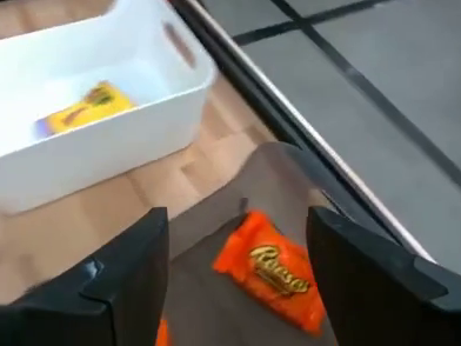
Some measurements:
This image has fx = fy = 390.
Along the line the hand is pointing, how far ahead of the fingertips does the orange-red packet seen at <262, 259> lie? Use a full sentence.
The axial distance from the jaws to the orange-red packet seen at <262, 259> is 13.2 cm.

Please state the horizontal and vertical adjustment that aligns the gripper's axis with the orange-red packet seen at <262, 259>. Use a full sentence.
The sideways and vertical offset from the gripper's axis to the orange-red packet seen at <262, 259> is 2.5 cm right and 10.3 cm down.

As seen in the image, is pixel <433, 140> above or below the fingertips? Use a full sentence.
Pixel <433, 140> appears above the fingertips in the image.

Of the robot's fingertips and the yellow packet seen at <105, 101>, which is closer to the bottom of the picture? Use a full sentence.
The robot's fingertips are closer to the bottom edge than the yellow packet seen at <105, 101>.

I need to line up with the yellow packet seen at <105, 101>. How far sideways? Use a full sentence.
The arm's lateral step to align the jaws with the yellow packet seen at <105, 101> is 10.5 cm left.

